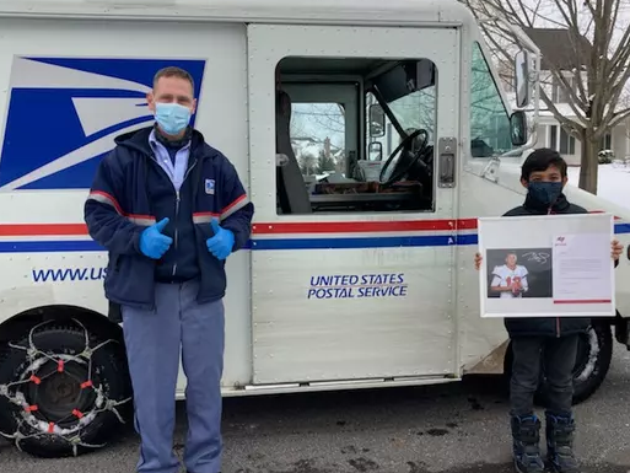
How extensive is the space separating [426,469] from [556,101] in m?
13.0

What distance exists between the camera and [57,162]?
341 cm

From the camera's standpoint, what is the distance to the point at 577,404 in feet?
14.3

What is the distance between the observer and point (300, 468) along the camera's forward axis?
3.57 metres

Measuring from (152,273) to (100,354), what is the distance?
977 mm

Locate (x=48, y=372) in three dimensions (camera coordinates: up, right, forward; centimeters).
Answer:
(-76, -149, 358)

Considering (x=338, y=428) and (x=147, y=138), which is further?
(x=338, y=428)

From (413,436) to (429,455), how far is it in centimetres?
25

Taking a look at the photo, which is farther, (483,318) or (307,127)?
(307,127)

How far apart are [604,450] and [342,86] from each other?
2.99 meters

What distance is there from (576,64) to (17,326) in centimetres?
947

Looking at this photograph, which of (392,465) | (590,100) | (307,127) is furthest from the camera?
(590,100)

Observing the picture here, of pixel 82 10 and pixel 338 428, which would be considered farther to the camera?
pixel 338 428

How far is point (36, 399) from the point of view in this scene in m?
3.60

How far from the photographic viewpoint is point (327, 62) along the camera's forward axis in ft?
13.6

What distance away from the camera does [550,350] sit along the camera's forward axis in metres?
3.43

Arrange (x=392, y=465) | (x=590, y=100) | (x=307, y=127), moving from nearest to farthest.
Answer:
1. (x=392, y=465)
2. (x=307, y=127)
3. (x=590, y=100)

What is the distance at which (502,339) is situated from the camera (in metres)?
3.97

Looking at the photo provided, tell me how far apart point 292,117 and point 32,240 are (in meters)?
1.95

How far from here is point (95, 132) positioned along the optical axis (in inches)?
135

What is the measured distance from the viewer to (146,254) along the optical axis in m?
2.82

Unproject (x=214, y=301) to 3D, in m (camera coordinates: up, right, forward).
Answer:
(-0.31, -0.49, 3.11)

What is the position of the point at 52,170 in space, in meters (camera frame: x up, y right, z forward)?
(0.35, -1.40, 3.41)
